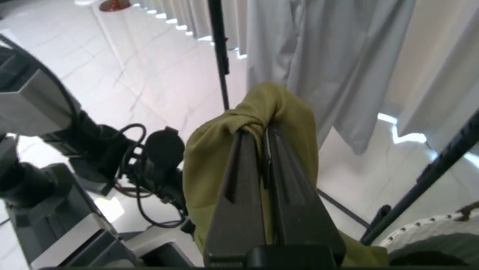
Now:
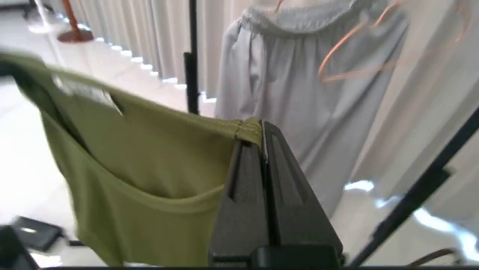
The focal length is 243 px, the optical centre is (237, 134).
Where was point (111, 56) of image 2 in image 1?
[147, 20]
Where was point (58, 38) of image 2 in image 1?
[100, 8]
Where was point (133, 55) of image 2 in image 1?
[168, 18]
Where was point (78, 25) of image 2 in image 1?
out of view
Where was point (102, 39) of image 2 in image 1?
[138, 4]
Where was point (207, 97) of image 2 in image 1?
[240, 52]
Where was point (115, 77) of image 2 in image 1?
[153, 40]
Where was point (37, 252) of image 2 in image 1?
[97, 195]
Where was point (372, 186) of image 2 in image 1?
[427, 136]
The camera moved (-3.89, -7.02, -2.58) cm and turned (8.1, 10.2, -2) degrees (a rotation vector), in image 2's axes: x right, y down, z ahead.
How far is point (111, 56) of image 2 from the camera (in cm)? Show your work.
Match in image 1: (147, 20)
Lens distortion: small
With the camera's turn undone = (147, 20) rotated by (-8.1, -10.2, 2) degrees = (104, 48)
Disparity in y = 48 - 56 = -8 px, too small to triangulate
Estimated depth ≈ 236.9 cm
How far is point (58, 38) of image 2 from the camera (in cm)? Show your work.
Match in image 1: (100, 8)
Lens distortion: small
With the camera's turn undone = (100, 8) rotated by (-8.1, -10.2, 2) degrees = (52, 31)
Disparity in y = 31 - 38 = -7 px, too small to triangulate
Estimated depth ≈ 263.9 cm
